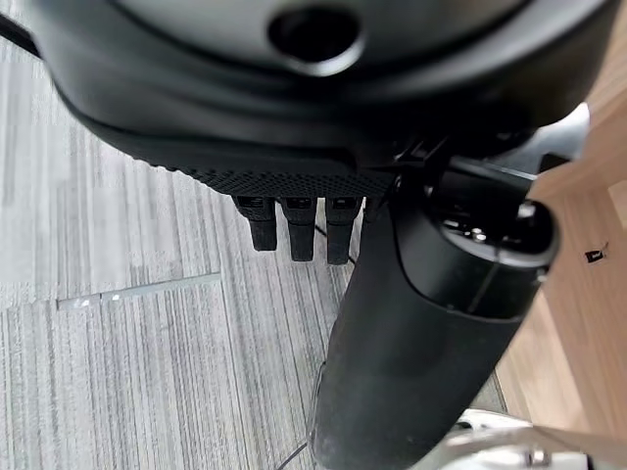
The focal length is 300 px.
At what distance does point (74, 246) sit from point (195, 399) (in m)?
0.372

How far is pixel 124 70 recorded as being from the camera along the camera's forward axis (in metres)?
0.048

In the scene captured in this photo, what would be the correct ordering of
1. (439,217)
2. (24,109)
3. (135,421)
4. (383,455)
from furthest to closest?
(24,109) → (135,421) → (383,455) → (439,217)

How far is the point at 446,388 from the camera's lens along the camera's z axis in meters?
0.073

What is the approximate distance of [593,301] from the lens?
0.545 meters

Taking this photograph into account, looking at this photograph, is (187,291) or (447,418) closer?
(447,418)

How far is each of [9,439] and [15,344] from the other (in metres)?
0.155

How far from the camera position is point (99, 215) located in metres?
0.589

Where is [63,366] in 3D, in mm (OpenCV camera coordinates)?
(-456, 209, 512)

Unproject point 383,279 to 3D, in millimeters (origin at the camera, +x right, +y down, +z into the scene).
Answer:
(14, 8, 74)

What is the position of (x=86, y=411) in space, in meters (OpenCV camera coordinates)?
(-0.409, 0.282, 0.503)

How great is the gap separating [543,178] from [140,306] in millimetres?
736

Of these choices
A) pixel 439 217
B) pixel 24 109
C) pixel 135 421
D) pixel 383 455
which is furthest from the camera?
pixel 24 109

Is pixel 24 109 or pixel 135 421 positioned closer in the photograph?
pixel 135 421

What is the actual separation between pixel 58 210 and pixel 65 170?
84 millimetres

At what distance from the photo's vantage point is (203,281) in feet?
1.900

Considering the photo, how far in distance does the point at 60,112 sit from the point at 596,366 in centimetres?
116.3

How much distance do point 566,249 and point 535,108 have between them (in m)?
0.658

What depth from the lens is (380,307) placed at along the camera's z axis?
7.5 cm

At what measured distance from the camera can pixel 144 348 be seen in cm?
54.1

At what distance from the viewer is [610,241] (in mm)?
570

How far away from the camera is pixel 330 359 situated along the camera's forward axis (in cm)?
9.5

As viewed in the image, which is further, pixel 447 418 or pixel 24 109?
pixel 24 109
